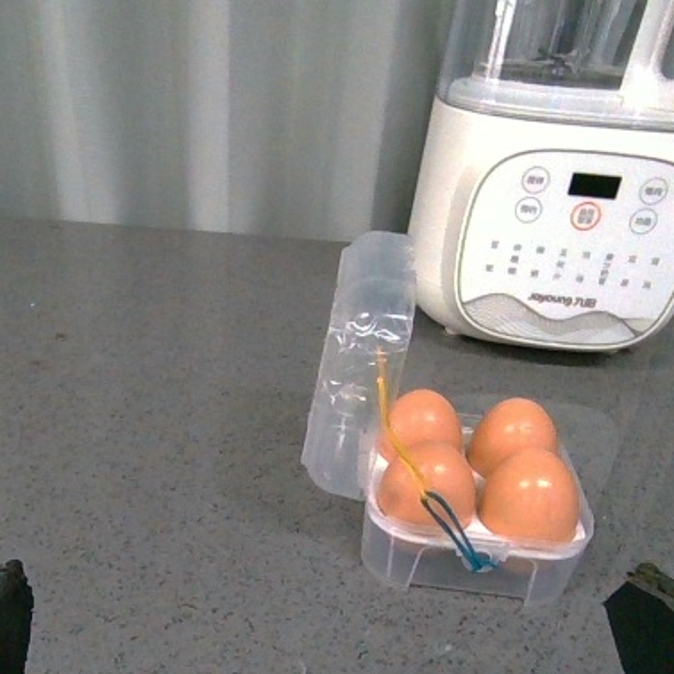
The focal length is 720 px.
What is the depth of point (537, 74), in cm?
52.0
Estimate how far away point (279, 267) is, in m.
0.70
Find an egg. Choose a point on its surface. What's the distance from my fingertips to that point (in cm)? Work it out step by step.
Where the fingertips would meet: at (319, 590), depth ≈ 10.2 cm
Egg: at (530, 499), depth ≈ 30.5 cm
Ahead = object depth - fingertip depth = 30.5 - 10.2 = 20.3 cm
Right of the fingertips ≈ 10.8 cm
Down from the fingertips ≈ 0.4 cm
Total distance = sqrt(ahead^2 + right^2 + down^2) = sqrt(20.3^2 + 10.8^2 + 0.4^2) = 23.0 cm
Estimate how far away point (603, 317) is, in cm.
50.4
